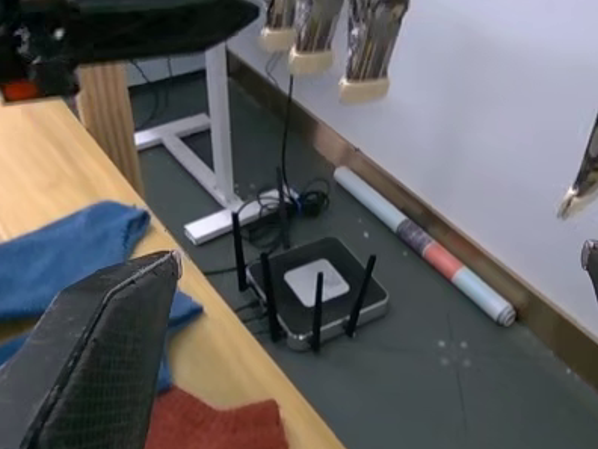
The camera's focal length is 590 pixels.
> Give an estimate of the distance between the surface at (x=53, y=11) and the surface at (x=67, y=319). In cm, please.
Around 14.7 centimeters.
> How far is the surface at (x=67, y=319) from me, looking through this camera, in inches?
I'd estimate 3.0 inches.
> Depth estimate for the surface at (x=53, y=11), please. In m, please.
Roughly 0.189 meters from the viewpoint.
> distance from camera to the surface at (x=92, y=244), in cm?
The surface at (x=92, y=244) sits about 40.9 centimeters away.
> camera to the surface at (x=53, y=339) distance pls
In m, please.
It's roughly 0.073 meters from the lens.
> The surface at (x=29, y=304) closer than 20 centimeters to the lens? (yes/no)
no
